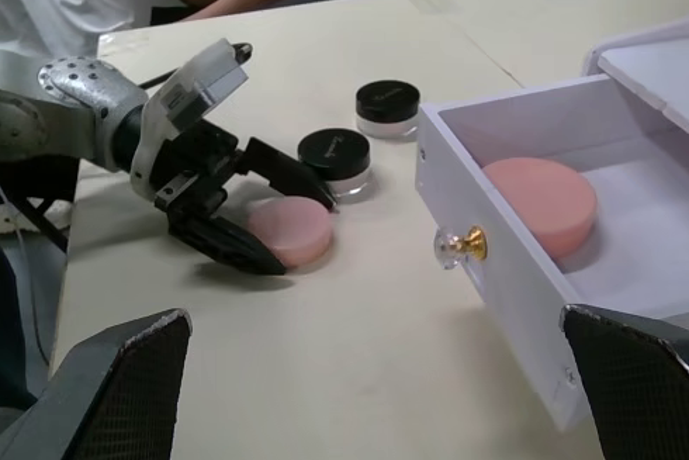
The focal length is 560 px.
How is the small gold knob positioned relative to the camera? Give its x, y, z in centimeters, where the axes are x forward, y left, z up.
(21.2, -4.7, 0.9)

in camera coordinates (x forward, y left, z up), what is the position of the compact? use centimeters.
(38.9, -0.6, 8.4)

